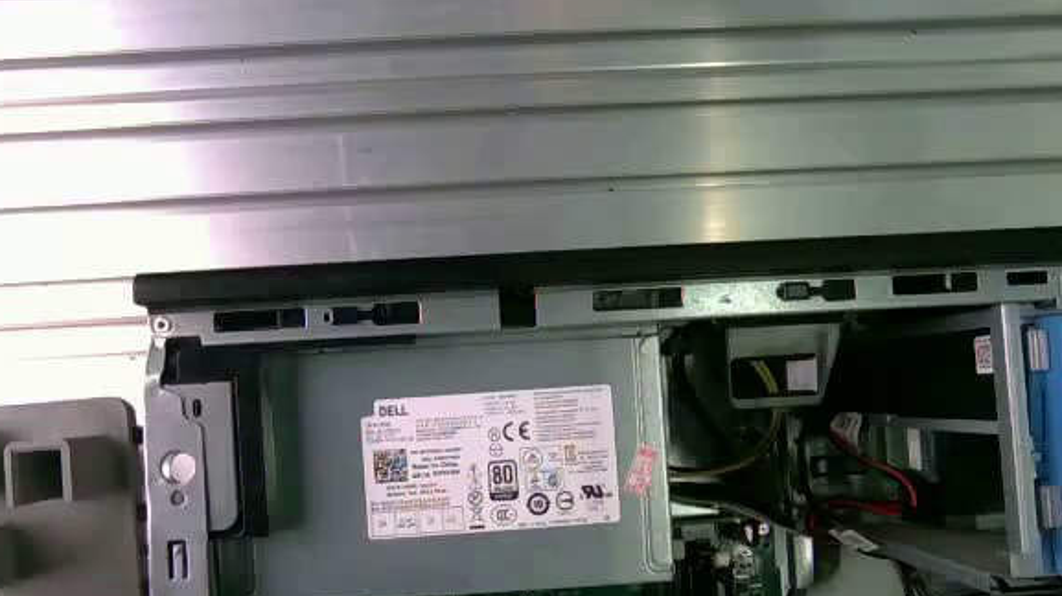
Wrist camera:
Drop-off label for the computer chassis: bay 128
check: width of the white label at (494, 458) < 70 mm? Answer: yes
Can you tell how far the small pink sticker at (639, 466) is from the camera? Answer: Looks like 225 mm.
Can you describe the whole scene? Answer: An opened Dell computer chassis lies on a ridged, shiny metal surface. A grey metal box with a large printed white label sits inside it, with cables, a bit of circuit board and a blue plastic part to the right. A grey plastic piece is visible at the lower left.
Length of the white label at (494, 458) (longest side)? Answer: Looks like 77 mm.
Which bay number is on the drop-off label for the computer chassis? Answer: Bay 128
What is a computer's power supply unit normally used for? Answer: It converts mains electricity into the lower voltages that the computer's parts need.
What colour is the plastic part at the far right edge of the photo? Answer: The plastic part at the far right edge is blue.
